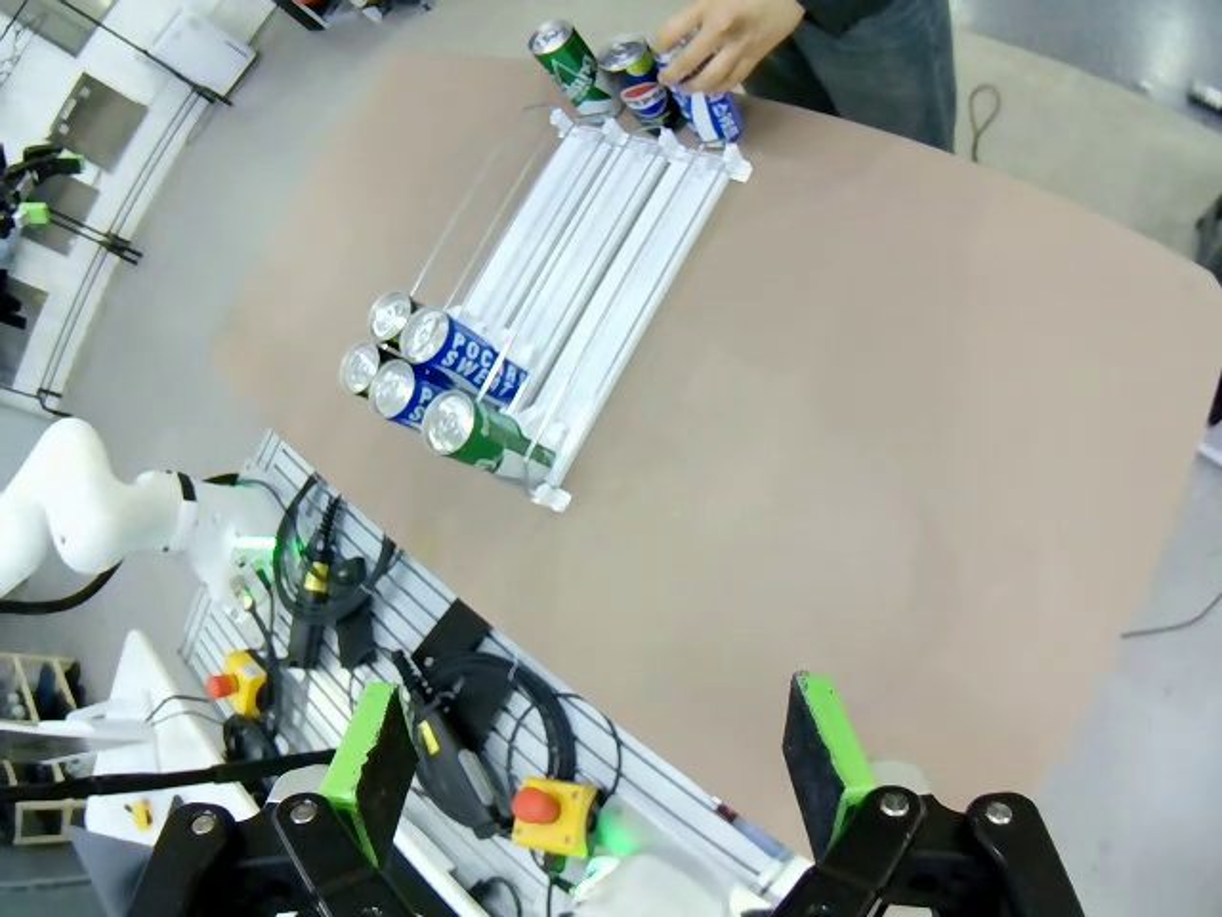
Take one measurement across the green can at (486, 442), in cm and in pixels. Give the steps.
True span ≈ 4.6 cm
Opposite edges: (474, 465), (502, 415)
Apparent span = √((502 − 474)² + (465 − 415)²) = 57 px
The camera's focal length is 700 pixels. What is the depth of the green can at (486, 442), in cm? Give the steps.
Depth = focal length × true span / apparent span = 700 × 4.6 / 57 = 56.5 cm
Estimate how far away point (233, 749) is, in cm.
92.3
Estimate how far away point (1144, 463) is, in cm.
42.7
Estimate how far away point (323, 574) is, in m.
0.930
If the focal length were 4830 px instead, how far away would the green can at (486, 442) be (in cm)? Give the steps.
Depth = focal length × true span / apparent span = 4830 × 4.6 / 57 = 389.8 cm
